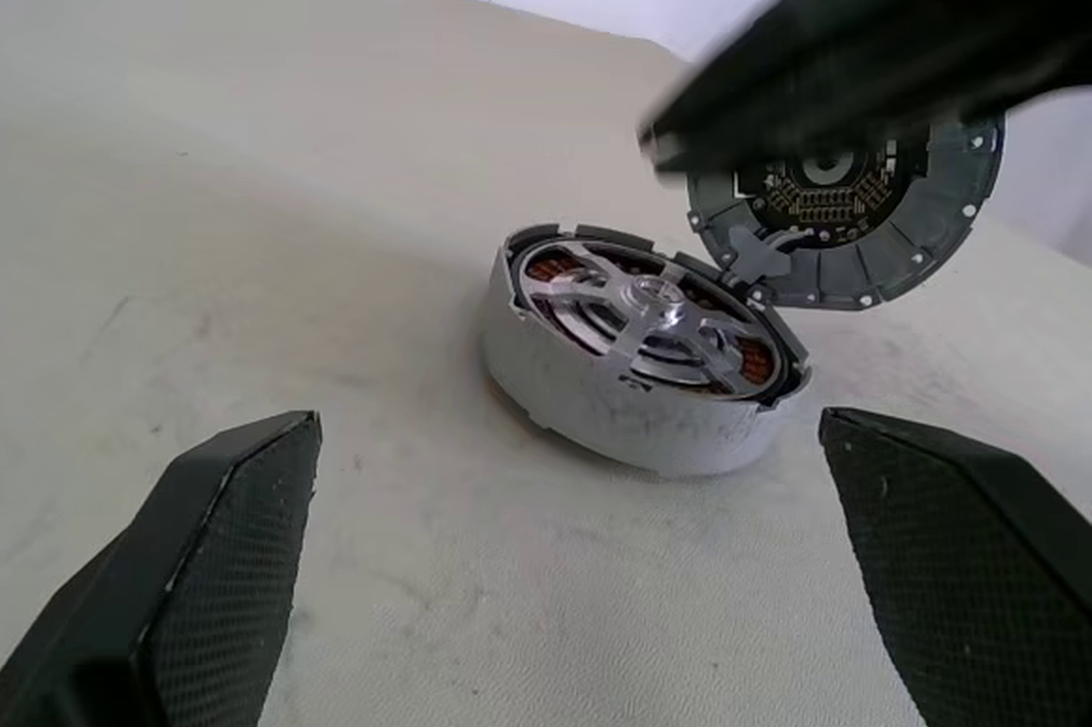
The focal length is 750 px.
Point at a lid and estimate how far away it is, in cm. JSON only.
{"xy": [848, 230], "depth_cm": 20.0}
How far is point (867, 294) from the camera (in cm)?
19.9
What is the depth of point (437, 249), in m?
0.260
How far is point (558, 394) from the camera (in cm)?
18.4
